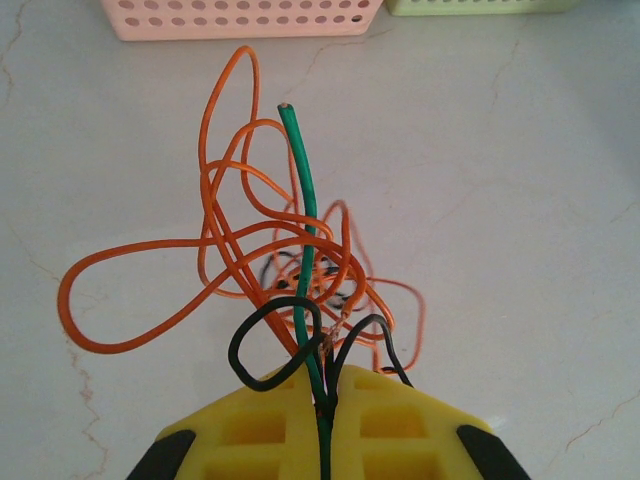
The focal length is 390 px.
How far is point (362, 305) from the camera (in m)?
0.281
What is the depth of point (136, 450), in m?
0.232
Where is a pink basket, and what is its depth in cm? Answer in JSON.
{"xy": [136, 19], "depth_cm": 25.8}
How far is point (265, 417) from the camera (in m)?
0.072
